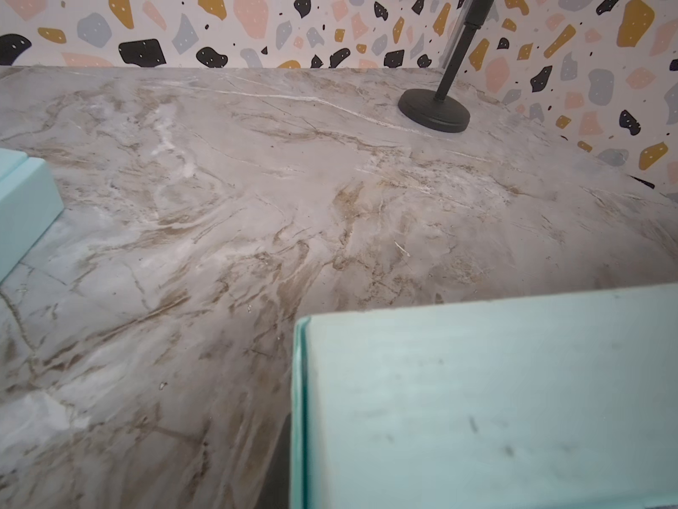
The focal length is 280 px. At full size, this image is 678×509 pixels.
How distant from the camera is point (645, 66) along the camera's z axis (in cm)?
53.7

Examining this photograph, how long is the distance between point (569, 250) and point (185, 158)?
0.405 metres

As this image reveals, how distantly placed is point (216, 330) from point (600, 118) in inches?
29.15

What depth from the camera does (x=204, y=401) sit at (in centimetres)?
14.4

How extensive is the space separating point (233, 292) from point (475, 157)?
381 mm

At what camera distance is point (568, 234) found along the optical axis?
0.350m

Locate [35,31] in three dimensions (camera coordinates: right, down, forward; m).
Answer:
(-0.373, -0.257, 0.324)

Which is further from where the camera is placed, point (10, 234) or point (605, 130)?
point (605, 130)

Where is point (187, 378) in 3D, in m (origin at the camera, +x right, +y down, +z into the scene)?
(-0.084, 0.064, 0.148)

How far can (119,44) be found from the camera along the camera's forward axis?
0.379 m

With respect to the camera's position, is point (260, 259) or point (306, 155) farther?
point (306, 155)

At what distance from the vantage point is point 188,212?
0.747 ft

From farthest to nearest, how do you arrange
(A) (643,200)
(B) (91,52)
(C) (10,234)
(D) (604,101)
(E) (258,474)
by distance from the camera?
(D) (604,101) > (A) (643,200) > (B) (91,52) > (C) (10,234) > (E) (258,474)

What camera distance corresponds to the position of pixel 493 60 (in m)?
0.697

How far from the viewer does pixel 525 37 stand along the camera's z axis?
2.121 feet

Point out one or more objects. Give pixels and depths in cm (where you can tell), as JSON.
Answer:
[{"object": "raised teal wall", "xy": [500, 396]}, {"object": "black microphone stand", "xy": [435, 110], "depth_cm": 46.4}]

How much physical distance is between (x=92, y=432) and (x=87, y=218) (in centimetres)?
14.8

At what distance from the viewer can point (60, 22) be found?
334mm
